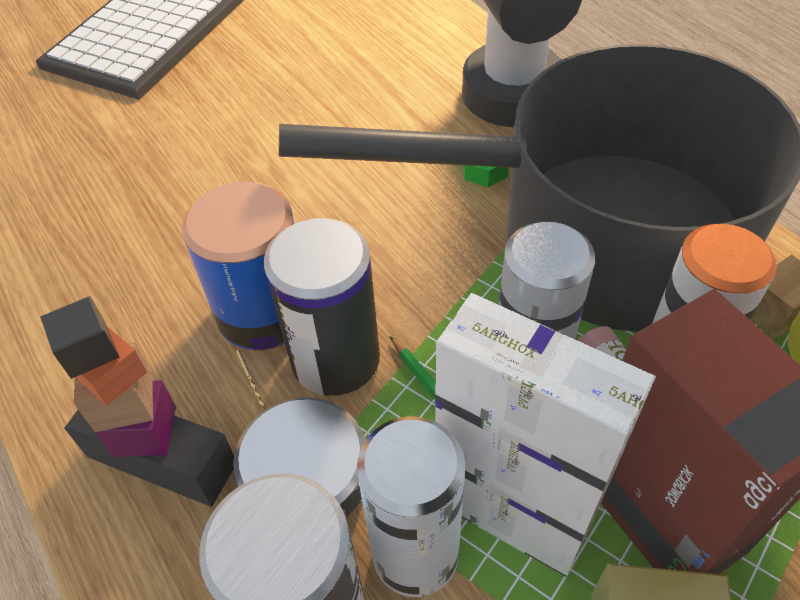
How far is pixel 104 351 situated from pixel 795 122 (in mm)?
481

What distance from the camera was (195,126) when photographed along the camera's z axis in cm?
73.9

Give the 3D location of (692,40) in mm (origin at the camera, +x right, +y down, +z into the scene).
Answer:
(820, -727, 2142)

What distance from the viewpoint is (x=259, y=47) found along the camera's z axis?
2.674 feet

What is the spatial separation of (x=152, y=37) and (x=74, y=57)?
81 mm

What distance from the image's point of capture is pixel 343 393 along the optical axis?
54.4 cm

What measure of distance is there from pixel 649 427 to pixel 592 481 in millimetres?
55

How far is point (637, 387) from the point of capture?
1.092 feet

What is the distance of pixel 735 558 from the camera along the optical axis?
448 millimetres

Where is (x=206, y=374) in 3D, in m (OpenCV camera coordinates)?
(-0.143, 0.055, 0.565)

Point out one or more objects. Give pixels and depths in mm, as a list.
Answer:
- box [708,439]: 355 mm
- can [412,503]: 358 mm

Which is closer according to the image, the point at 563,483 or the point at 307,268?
the point at 563,483

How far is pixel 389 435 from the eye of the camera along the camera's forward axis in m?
0.38

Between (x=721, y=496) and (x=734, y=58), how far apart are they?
2.02 m

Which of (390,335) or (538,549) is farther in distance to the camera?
(390,335)

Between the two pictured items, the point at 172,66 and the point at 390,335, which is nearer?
the point at 390,335

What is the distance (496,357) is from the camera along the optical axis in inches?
13.57

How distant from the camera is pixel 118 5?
0.84 meters
